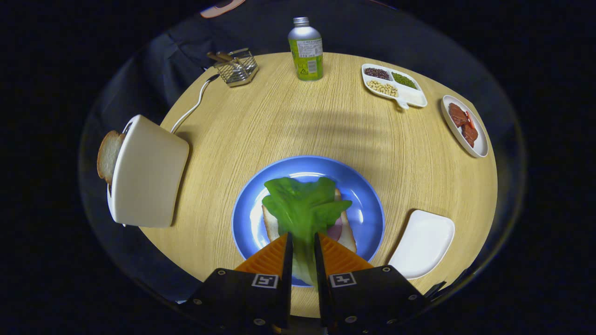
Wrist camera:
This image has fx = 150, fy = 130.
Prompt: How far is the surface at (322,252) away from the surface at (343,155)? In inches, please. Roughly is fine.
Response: 7 in

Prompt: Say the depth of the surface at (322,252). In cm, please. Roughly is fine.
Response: 11 cm

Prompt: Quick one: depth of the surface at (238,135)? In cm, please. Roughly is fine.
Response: 28 cm

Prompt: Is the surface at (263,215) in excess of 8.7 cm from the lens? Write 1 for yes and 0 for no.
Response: 1

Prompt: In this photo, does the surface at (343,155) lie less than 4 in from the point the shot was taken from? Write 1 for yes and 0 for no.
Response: 0

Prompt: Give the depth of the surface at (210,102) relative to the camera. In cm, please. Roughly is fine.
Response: 33 cm

